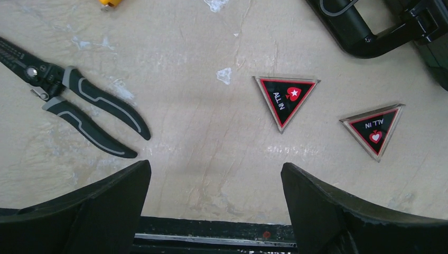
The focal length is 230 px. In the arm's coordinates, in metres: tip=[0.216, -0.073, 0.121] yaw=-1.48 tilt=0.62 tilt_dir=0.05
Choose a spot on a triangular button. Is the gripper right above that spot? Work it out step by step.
Triangular button: at (287, 92)
Going straight down, the gripper lands at: (216, 128)
Error right in the picture ≈ 0.074 m
Error up in the picture ≈ 0.041 m
Picture right, in the arm's axes = (cos(yaw), sin(yaw)) = (cos(-1.48), sin(-1.48)) = (0.091, -0.996)
Picture up, in the arm's axes = (-sin(yaw), cos(yaw)) = (0.996, 0.091)
Move = error right × picture right + error up × picture up = 0.074 × (0.091, -0.996) + 0.041 × (0.996, 0.091) = (0.048, -0.070) m
Target = tip + move = (0.216, -0.073) + (0.048, -0.070) = (0.264, -0.143) m
Length of the move = √(0.048² + (-0.070)²) = 0.085 m
Lined up (within 0.02 m)? 0.085 ≥ 0.02, so no
